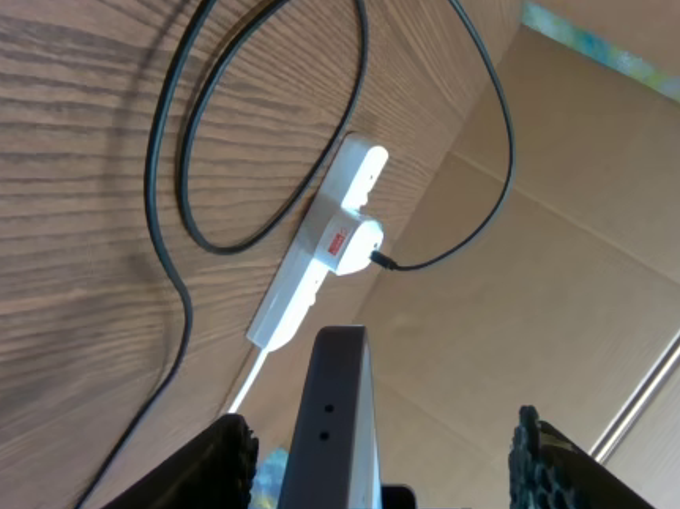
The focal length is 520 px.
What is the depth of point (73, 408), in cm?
28.3
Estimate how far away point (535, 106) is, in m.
0.741
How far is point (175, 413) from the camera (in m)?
0.412
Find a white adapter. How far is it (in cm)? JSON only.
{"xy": [338, 237], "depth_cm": 40.8}
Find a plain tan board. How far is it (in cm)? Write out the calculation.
Location: (644, 170)
Edge pixels: (591, 229), (660, 95)
Size in the image = sqrt((660 - 591)**2 + (229 - 95)**2) = 151 px
Physical size ~ 20.4 cm
Distance from the camera = focal length * physical size / size in the image = 520 * 20.4 / 151 = 70.3 cm
